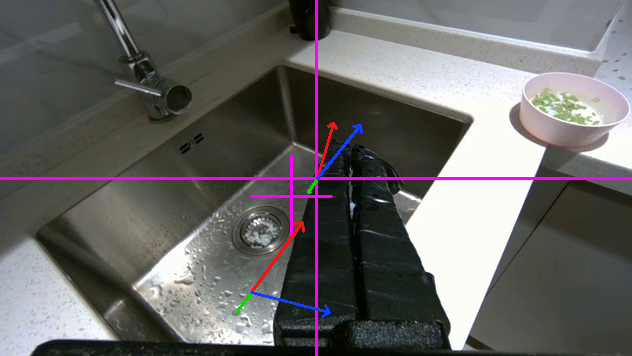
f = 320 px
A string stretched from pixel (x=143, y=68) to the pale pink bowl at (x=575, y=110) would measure twenty-four inches.
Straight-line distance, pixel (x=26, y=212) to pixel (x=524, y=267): thirty-three inches.
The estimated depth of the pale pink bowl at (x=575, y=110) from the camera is seventeen inches.
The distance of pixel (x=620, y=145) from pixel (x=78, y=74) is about thirty inches.
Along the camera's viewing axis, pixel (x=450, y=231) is fourteen inches out.
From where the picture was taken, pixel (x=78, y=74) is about nineteen inches away.
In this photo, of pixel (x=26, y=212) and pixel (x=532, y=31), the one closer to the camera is pixel (x=26, y=212).
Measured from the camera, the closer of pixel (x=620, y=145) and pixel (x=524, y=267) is pixel (x=620, y=145).
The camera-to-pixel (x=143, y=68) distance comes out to nineteen inches.
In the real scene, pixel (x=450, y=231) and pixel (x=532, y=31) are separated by sixteen inches, point to point.
